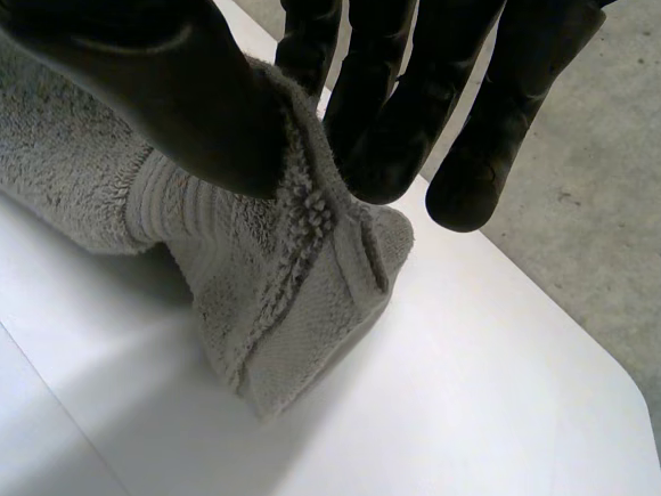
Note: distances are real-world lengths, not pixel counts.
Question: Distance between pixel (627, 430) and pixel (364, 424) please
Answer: 35.9 cm

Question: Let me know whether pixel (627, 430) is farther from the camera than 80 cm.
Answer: nope

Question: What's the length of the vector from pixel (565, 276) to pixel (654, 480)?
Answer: 24.1 cm

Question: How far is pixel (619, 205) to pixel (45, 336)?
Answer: 58.8 cm

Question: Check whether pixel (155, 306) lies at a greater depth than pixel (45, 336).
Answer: yep

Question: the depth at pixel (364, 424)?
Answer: 24.5 cm

